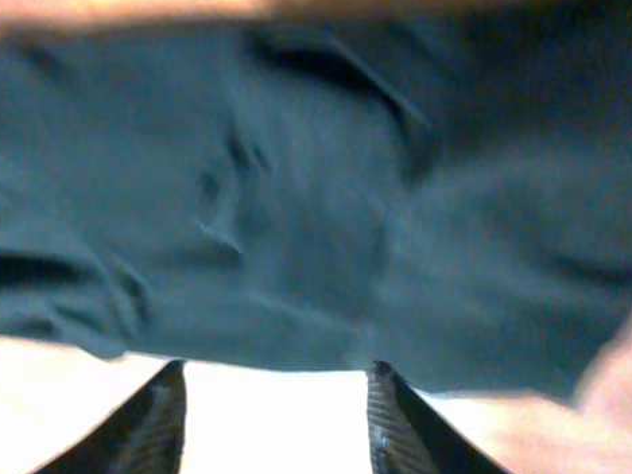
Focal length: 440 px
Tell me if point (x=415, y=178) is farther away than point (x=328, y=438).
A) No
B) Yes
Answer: A
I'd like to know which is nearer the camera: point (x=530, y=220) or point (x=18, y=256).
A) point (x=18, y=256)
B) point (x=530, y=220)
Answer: B
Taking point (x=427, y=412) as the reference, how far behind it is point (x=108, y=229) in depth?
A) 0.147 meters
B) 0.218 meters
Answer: A
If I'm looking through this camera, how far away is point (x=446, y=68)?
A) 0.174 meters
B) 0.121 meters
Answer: A
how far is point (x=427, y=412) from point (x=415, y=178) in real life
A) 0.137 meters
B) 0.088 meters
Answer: A
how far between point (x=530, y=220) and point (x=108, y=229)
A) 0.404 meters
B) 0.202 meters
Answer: B
